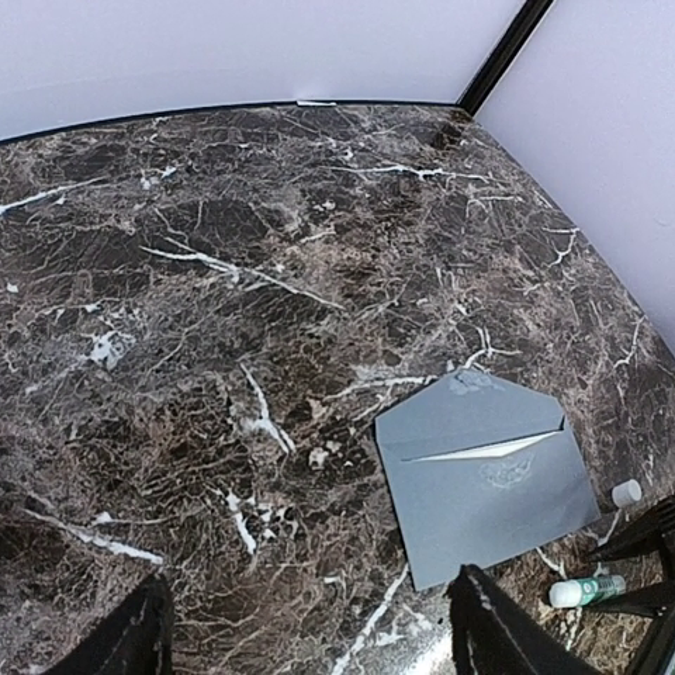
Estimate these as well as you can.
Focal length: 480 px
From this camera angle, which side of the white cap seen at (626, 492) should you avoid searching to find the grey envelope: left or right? right
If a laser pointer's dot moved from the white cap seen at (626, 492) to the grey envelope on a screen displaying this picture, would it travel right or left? left
